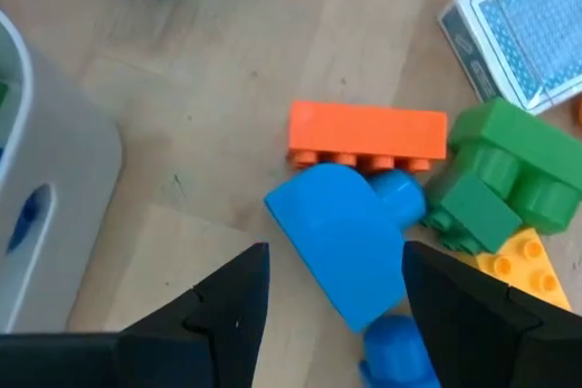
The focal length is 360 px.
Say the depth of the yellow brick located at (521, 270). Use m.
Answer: approximately 0.155 meters
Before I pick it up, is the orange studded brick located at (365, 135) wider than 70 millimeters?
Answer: no
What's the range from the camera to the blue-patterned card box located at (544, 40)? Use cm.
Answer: approximately 16.8 centimeters
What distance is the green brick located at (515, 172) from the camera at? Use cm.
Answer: approximately 15.4 centimeters
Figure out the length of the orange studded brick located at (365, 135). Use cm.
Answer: approximately 6.3 centimeters
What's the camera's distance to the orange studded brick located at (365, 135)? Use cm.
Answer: approximately 14.3 centimeters
